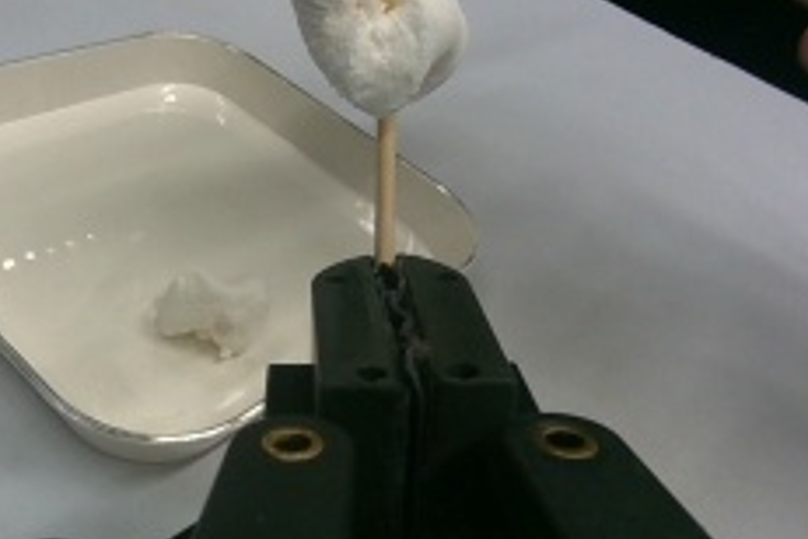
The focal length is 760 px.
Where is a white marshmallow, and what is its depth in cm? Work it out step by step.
Pixel: (211, 309)
Edges: (154, 310), (259, 322)
Apparent size = √((259 − 154)² + (322 − 310)²) = 106 px
True size ≈ 2.8 cm
Depth = focal length × true size ÷ apparent size = 760 × 2.8 ÷ 106 = 20.1 cm
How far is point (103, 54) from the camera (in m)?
0.27
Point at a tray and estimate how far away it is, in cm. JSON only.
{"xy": [78, 173], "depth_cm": 24.3}
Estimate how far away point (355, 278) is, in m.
0.11
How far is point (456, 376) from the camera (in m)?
0.08
